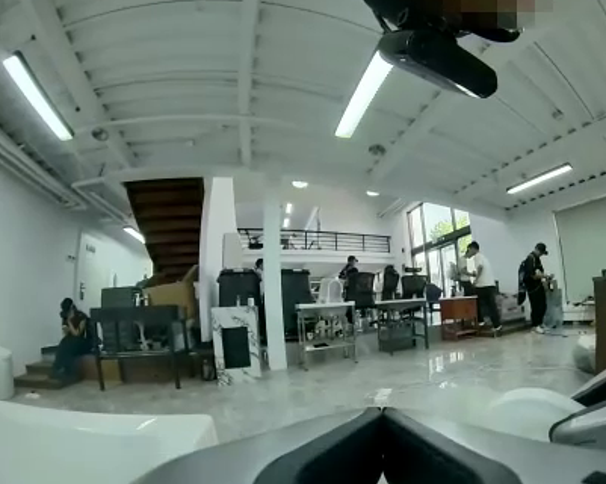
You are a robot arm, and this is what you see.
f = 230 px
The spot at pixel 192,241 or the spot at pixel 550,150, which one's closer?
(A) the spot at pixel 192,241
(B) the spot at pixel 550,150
(B)

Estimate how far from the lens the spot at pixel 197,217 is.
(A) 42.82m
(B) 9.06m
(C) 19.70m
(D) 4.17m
(D)

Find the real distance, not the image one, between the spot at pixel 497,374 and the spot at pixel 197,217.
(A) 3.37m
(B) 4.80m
(B)

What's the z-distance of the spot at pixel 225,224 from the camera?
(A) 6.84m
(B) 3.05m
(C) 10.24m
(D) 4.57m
(D)

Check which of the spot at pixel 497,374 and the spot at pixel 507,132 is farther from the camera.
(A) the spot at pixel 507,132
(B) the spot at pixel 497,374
(A)

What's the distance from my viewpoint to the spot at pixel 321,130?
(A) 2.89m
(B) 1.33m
(A)

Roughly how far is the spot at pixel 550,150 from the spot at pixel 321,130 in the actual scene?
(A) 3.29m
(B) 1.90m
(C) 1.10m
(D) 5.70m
(A)

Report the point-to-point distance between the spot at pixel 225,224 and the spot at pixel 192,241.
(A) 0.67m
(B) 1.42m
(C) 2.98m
(A)

